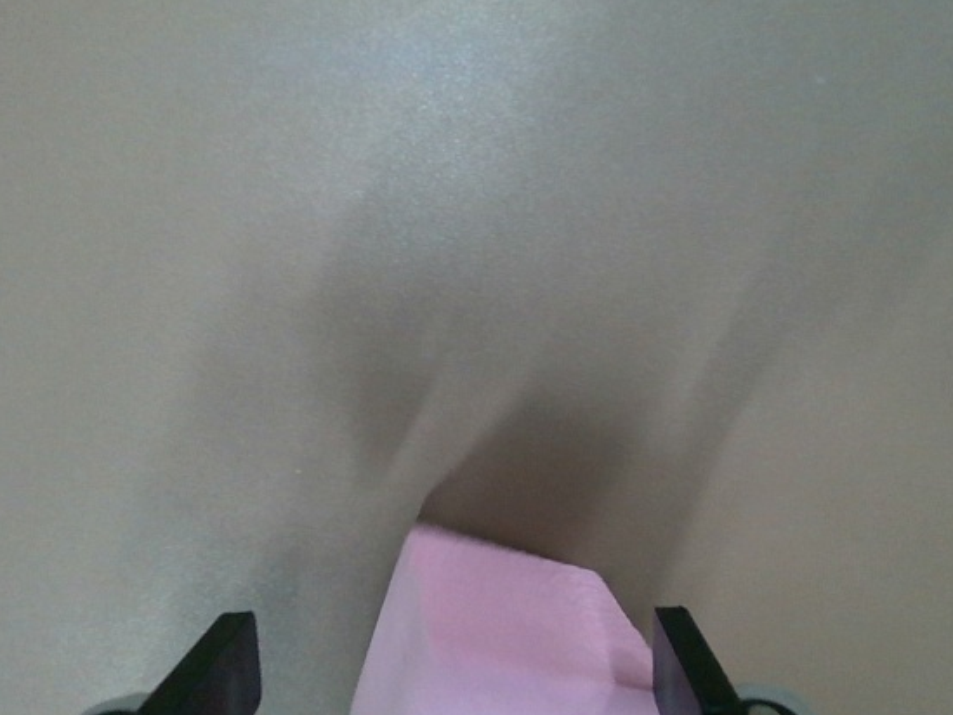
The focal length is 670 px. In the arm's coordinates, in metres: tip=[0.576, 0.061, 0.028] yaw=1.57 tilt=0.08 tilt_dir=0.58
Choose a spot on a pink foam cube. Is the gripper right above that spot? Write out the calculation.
Pink foam cube: at (499, 674)
Spot straight below the gripper: (458, 618)
Gap right in the image ≈ 0.008 m
Gap up in the image ≈ 0.007 m (measured in the arm's xy plane; from this camera angle, the point appears below the landing spot)
Image right, in the arm's axes = (cos(yaw), sin(yaw)) = (cos(1.57), sin(1.57)) = (0.001, 1.000)
Image up, in the arm's axes = (-sin(yaw), cos(yaw)) = (-1.000, 0.001)
Move = gap right * image right + gap up * image up = 0.008 * (0.001, 1.000) + 0.007 * (-1.000, 0.001) = (-0.007, 0.008) m
Target = tip + move = (0.576, 0.061) + (-0.007, 0.008) = (0.569, 0.069) m
Length of the move = sqrt((-0.007)^2 + 0.008^2) = 0.011 m
Lined up (within 0.02 m)? 0.011 < 0.02, so yes
